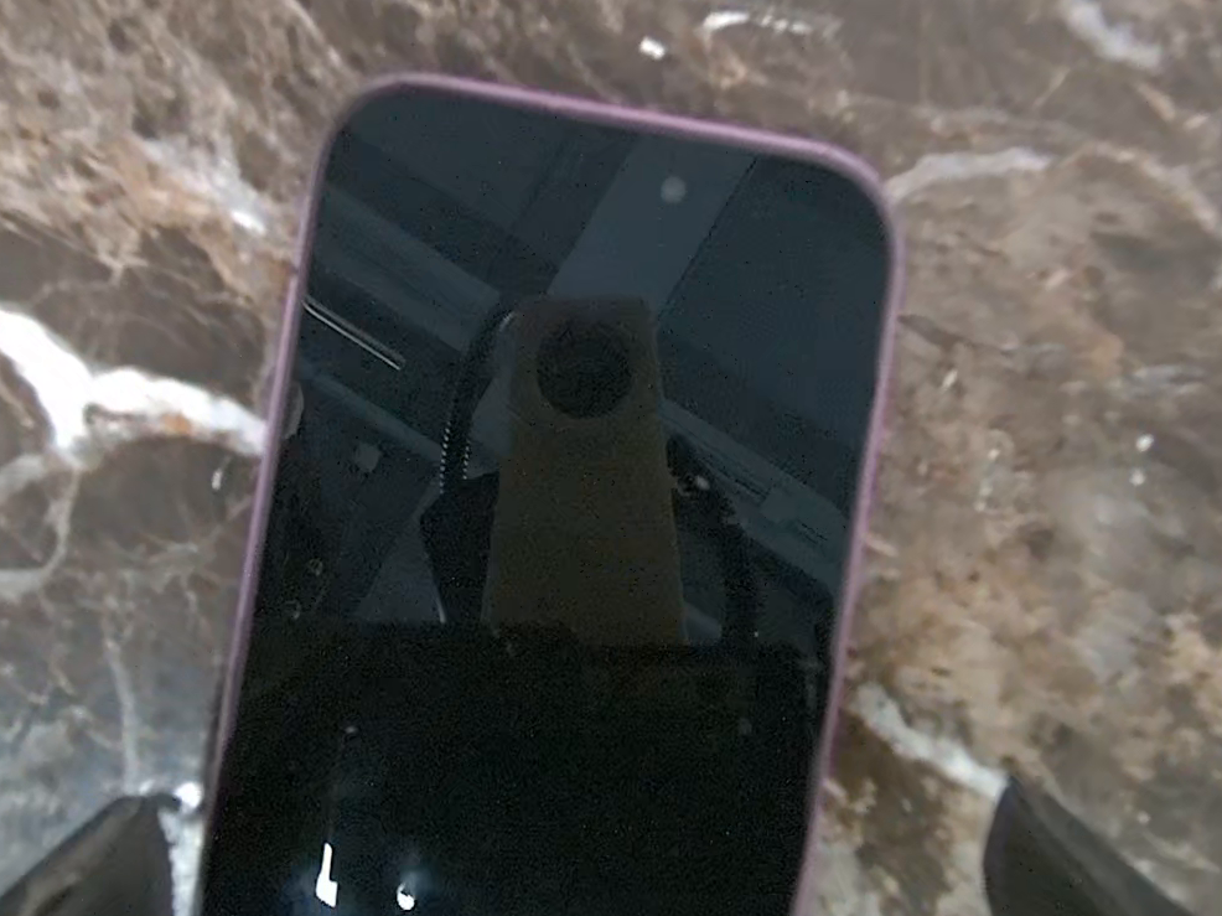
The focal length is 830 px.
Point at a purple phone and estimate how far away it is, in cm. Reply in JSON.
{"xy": [524, 733], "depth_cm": 10.5}
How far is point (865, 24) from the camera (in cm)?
10.9
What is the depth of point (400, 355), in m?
0.106
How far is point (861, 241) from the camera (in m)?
0.107
